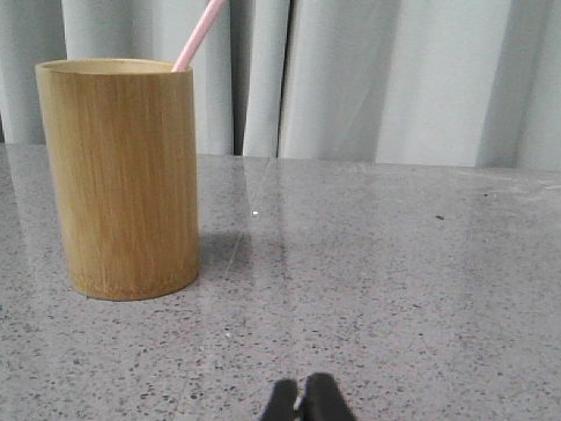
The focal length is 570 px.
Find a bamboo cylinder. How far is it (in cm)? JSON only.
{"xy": [117, 116], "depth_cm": 29.0}
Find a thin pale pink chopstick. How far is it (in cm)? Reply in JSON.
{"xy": [205, 23], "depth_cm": 31.7}
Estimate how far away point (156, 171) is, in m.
0.309
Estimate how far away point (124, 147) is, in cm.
29.8
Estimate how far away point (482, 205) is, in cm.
54.0
